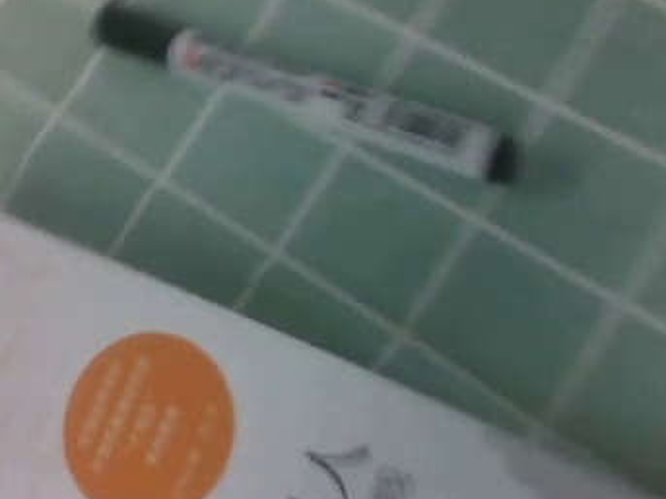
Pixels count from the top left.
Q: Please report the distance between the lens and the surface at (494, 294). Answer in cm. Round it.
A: Roughly 33 cm.
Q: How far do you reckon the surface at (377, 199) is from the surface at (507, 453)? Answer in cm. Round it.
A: Roughly 10 cm.
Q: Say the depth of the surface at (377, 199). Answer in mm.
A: Roughly 350 mm.
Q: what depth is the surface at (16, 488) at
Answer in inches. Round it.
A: Roughly 12 in.
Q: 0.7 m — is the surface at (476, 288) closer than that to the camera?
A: Yes.
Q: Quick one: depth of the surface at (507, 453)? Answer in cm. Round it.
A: Roughly 28 cm.
